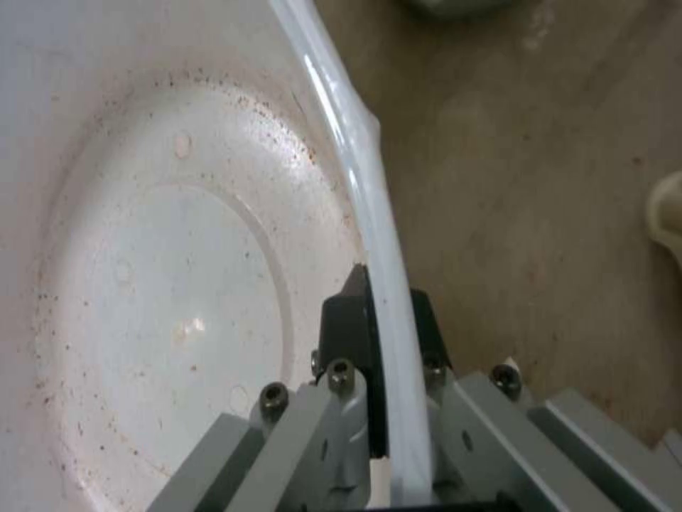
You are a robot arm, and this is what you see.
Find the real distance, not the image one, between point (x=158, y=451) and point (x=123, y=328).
5.3 centimeters.

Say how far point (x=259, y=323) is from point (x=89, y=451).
10.3 centimeters.

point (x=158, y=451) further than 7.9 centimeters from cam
Yep.

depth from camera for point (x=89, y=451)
18.2 centimeters.

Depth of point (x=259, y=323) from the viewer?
18.0 centimeters.

